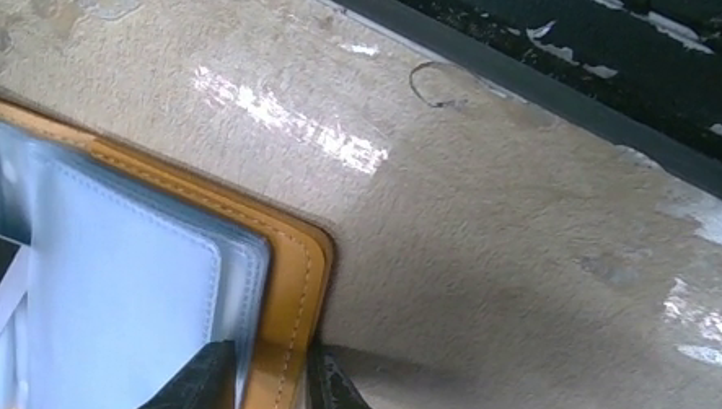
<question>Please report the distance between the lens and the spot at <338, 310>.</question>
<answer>I'd say 14.2 centimeters.</answer>
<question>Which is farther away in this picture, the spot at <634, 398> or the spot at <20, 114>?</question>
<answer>the spot at <20, 114></answer>
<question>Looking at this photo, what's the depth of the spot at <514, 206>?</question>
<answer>11.9 centimeters, roughly.</answer>
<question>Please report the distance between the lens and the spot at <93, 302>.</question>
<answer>Estimated at 15.6 centimeters.</answer>
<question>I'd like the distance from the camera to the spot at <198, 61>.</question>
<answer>Around 13.1 centimeters.</answer>
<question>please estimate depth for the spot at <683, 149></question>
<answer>About 10.5 centimeters.</answer>
